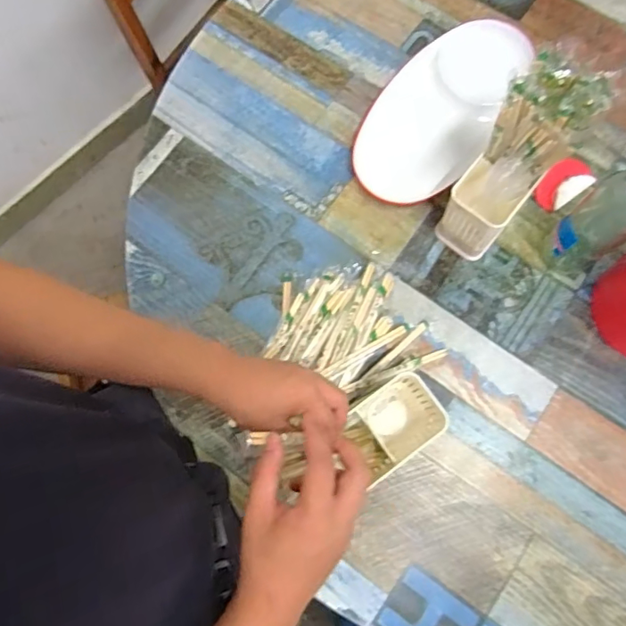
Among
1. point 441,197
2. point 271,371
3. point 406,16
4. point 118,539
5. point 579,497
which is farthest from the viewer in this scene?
point 406,16

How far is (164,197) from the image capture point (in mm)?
764

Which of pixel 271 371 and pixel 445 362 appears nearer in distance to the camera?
pixel 271 371

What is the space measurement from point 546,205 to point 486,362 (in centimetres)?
24.4

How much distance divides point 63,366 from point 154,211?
15.08 inches

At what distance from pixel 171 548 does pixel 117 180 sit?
4.410ft

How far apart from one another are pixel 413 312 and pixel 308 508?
379mm

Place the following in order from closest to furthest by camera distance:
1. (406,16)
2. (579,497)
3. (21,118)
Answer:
(579,497) → (406,16) → (21,118)

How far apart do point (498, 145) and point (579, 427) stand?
0.37m

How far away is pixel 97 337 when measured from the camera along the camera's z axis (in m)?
0.44

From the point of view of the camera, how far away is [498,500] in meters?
0.64

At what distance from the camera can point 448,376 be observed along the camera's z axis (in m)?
0.68

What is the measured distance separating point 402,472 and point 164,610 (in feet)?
1.12

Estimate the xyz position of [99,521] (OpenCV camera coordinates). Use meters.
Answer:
(-0.166, 0.162, 0.422)

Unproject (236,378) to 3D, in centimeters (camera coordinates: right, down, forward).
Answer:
(-6.7, 5.8, 46.9)

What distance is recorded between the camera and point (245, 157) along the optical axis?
0.77 metres

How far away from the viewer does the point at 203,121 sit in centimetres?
78.4

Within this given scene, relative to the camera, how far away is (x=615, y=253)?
2.256 feet

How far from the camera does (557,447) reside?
65.0 cm

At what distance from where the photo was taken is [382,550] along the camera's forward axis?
64.3 centimetres

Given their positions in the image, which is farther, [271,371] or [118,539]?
[271,371]

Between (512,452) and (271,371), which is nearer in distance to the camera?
(271,371)

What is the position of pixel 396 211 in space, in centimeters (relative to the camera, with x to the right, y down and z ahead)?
(11.9, -14.4, 72.8)
